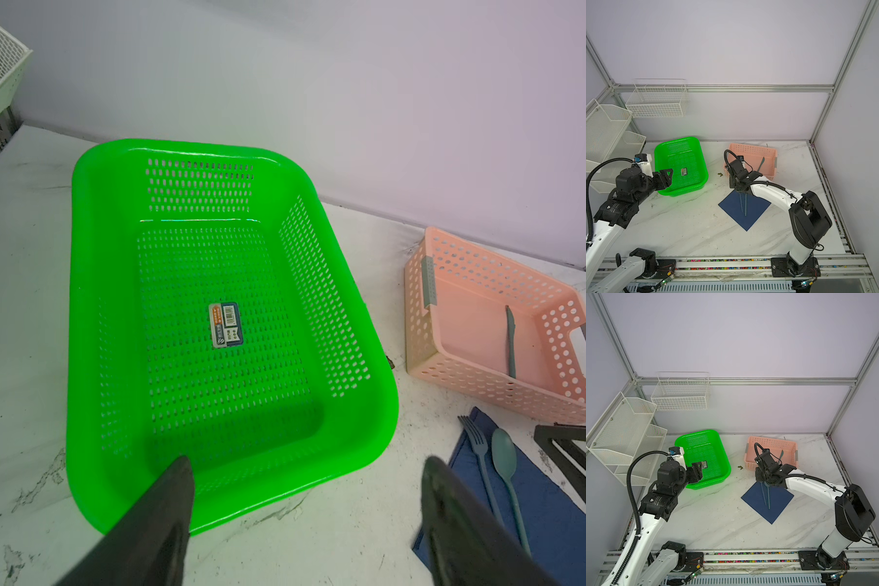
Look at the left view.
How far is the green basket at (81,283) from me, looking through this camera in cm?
approx. 27.2 cm

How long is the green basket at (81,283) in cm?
approx. 37.6 cm

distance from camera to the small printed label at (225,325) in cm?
approx. 39.6 cm

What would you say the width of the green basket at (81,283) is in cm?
approx. 26.8 cm

